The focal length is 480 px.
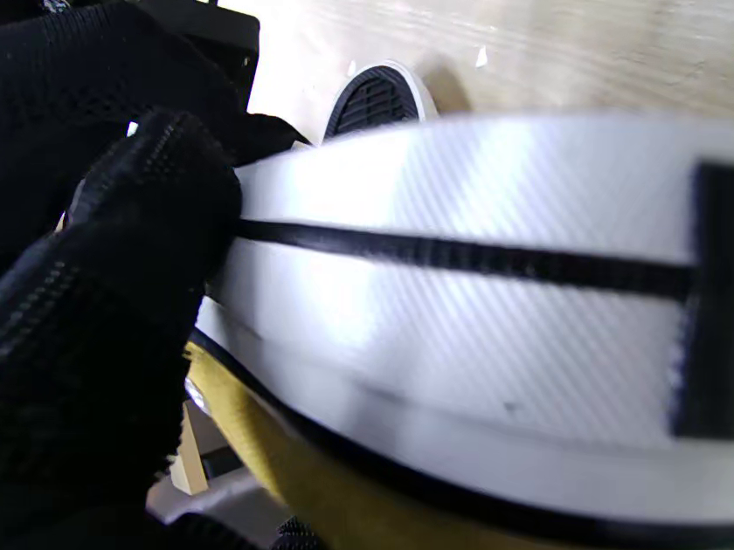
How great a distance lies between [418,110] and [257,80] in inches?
13.31

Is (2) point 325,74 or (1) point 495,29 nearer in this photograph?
(1) point 495,29

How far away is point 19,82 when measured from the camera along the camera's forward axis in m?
0.105

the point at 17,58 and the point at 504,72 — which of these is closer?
the point at 17,58

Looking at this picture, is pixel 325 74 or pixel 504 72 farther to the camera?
pixel 325 74

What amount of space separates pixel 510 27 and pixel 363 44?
142mm

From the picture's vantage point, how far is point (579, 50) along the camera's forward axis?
195mm

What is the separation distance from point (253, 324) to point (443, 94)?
0.751ft

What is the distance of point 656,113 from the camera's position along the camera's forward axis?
0.565 ft

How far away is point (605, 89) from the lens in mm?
188

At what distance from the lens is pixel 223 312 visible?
3.58 inches

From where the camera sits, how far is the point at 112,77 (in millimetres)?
113

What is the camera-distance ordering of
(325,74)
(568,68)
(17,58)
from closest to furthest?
(17,58), (568,68), (325,74)

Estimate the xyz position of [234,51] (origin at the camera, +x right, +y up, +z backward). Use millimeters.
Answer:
(-49, 84, -187)

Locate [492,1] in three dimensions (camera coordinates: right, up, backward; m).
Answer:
(0.062, 0.134, -0.231)

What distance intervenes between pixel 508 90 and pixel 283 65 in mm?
294

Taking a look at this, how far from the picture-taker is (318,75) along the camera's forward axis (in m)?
0.407

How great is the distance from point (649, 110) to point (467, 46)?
11.1 cm

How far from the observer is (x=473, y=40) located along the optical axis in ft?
0.809

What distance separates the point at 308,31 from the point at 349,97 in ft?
0.529

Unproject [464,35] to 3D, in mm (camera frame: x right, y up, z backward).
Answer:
(52, 127, -252)

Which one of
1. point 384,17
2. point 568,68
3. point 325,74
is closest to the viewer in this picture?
point 568,68

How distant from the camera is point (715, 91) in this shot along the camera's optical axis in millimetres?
153
